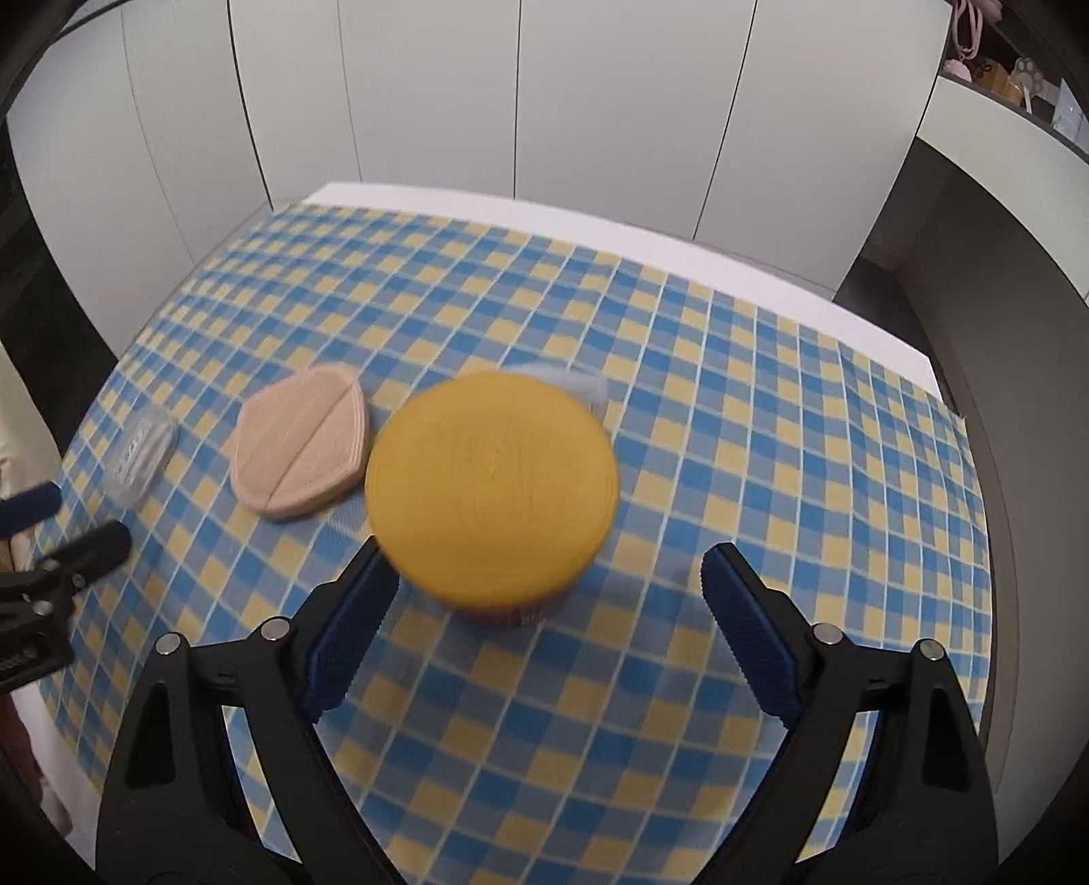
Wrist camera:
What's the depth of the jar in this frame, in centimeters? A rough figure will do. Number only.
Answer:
9
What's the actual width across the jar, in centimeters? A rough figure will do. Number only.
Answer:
6
